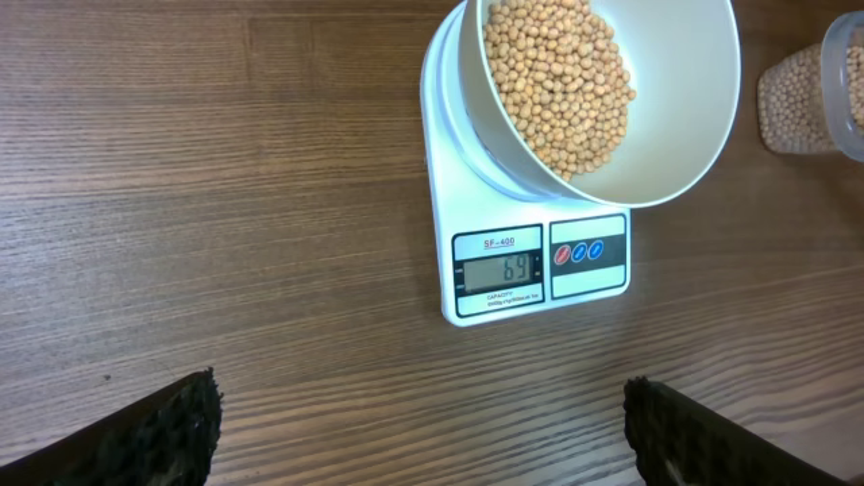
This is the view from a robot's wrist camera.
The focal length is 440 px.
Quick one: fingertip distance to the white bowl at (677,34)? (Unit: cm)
28.2
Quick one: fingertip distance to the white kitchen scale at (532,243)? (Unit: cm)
21.4
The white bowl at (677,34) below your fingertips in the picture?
no
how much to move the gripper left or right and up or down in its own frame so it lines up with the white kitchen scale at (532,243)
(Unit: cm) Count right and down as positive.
[6.7, 5.7]
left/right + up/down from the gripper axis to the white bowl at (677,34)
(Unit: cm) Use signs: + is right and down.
[15.1, -7.1]
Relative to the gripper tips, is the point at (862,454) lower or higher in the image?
lower
